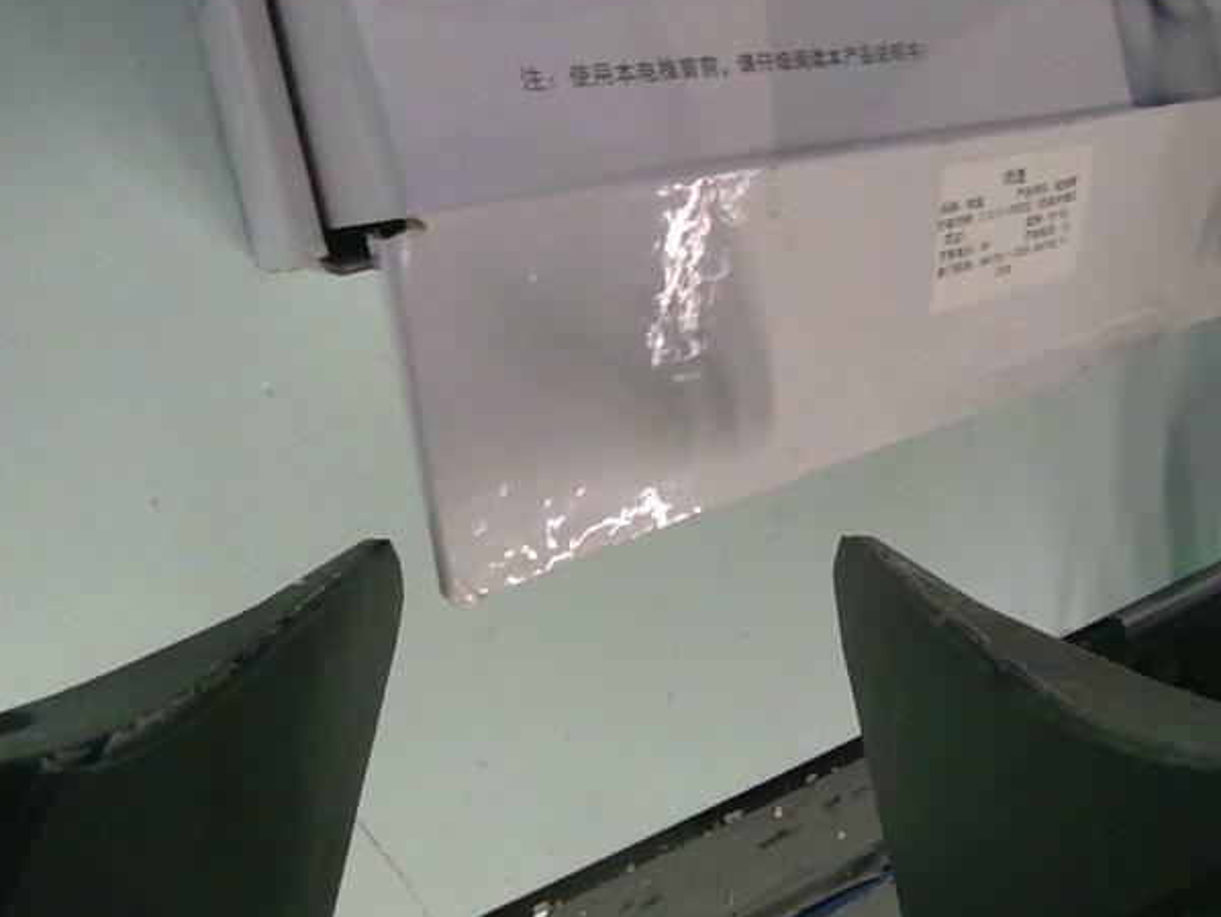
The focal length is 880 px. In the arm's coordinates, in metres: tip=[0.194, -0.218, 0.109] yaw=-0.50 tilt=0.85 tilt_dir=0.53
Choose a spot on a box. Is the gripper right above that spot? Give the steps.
Box: pixel (772, 203)
Where the gripper would land: (615, 560)
Gap right in the image ≈ 0.027 m
Gap up in the image ≈ 0.059 m
Image right, in the arm's axes = (cos(yaw), sin(yaw)) = (cos(-0.50), sin(-0.50)) = (0.878, -0.479)
Image up, in the arm's axes = (-sin(yaw), cos(yaw)) = (0.479, 0.878)
Move = gap right × image right + gap up × image up = 0.027 × (0.878, -0.479) + 0.059 × (0.479, 0.878) = (0.052, 0.039) m
New position = tip + move = (0.194, -0.218) + (0.052, 0.039) = (0.246, -0.179) m
Distance to move = √(0.052² + 0.039²) = 0.065 m
Lined up (within 0.02 m)? 0.065 ≥ 0.02, so no
